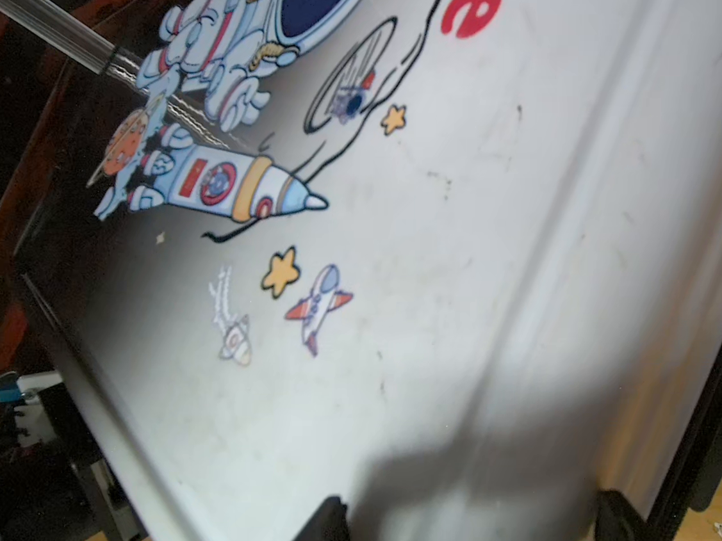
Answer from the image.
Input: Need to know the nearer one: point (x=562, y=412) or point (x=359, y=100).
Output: point (x=562, y=412)
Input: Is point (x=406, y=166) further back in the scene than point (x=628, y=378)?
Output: yep
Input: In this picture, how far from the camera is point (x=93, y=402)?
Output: 0.202 m
